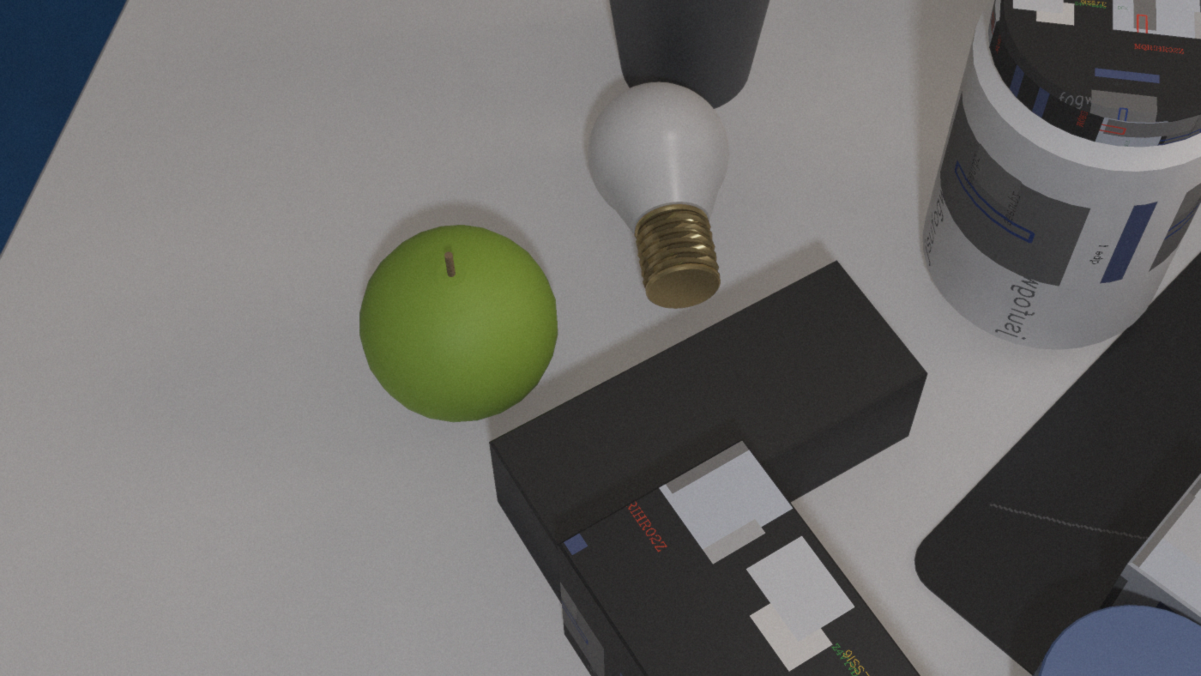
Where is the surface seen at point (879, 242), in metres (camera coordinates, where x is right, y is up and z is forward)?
(0.098, 0.034, 0.599)

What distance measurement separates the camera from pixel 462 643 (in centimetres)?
52.4

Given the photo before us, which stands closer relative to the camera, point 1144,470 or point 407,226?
point 1144,470

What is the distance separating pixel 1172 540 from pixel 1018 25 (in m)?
0.16

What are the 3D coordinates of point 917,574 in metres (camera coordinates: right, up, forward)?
(0.099, -0.074, 0.534)

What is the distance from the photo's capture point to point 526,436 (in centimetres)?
51.2

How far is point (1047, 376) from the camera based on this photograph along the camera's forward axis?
22.45 inches

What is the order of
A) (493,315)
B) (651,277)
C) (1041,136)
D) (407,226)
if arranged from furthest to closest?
(407,226) → (651,277) → (493,315) → (1041,136)

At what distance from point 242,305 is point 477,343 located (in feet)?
0.36

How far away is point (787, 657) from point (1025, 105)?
0.17m

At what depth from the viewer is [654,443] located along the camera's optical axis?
20.10 inches

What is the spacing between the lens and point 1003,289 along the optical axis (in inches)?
21.57

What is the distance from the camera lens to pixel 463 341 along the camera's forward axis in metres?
0.52

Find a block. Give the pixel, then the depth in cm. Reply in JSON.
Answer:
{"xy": [709, 395], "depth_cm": 51.9}

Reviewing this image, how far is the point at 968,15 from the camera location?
0.65 m

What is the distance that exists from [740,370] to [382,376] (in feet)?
0.37

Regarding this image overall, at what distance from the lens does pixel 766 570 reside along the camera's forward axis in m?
0.46
